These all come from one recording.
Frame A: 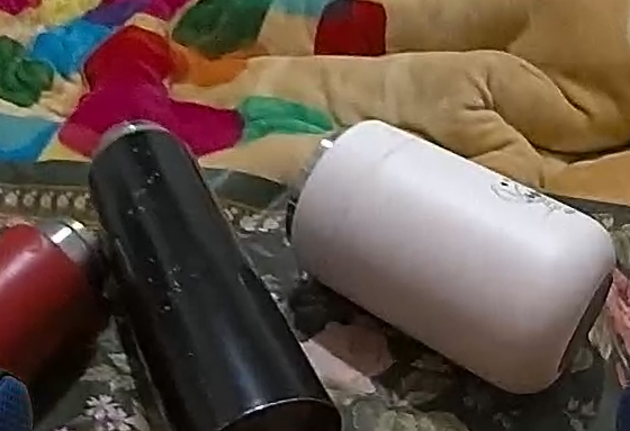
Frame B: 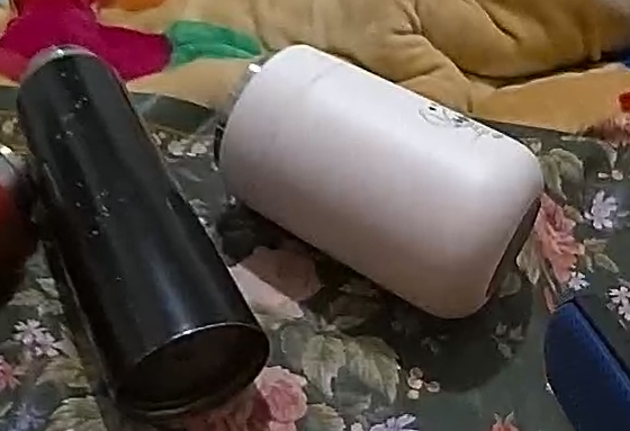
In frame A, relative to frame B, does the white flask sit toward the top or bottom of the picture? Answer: bottom
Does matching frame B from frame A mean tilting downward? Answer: yes
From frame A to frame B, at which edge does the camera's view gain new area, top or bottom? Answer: bottom
